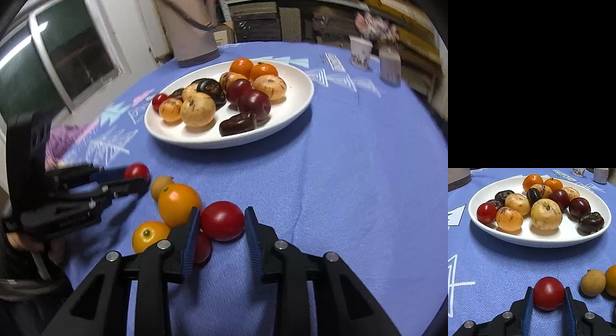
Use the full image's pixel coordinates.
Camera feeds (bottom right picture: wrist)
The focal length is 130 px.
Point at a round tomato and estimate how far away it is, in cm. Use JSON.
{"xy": [548, 293], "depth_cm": 10.7}
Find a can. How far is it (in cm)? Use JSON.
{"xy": [600, 173], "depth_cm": 44.4}
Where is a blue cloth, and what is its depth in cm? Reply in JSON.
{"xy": [497, 266], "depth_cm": 14.9}
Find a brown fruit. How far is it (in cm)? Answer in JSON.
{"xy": [592, 282], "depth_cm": 12.5}
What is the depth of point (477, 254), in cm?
15.6
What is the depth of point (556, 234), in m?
0.189
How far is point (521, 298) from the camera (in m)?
0.127
